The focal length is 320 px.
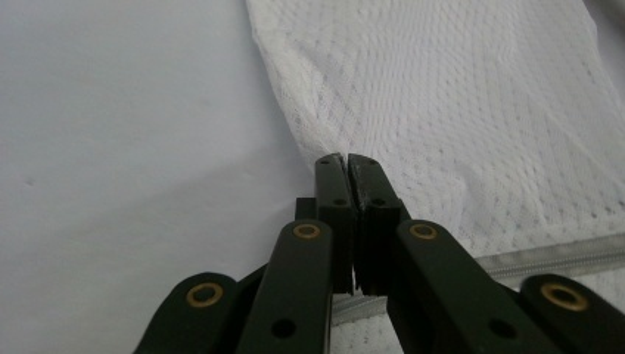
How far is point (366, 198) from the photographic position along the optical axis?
0.290 feet

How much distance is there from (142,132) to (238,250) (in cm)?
6.9

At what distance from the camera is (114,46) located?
15.2cm

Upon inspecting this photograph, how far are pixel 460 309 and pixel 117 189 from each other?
0.137 metres

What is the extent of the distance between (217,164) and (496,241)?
0.151 m

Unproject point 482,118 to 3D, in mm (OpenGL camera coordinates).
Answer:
(107, 37, -200)

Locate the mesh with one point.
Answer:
[456, 111]

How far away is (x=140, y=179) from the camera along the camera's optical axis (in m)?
0.140

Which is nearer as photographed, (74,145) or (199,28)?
(74,145)

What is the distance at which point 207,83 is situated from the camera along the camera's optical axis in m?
0.162

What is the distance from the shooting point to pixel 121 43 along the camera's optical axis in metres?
0.153

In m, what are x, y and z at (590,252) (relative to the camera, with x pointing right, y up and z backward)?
(0.158, -0.043, -0.181)

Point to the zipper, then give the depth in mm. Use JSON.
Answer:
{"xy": [560, 258], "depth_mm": 177}

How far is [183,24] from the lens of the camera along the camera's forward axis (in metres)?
0.166

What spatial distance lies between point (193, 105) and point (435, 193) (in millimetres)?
133

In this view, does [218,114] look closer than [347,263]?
No

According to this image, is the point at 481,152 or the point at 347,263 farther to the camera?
the point at 481,152

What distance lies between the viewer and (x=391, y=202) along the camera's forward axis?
0.086 m

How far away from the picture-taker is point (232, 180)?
152 millimetres
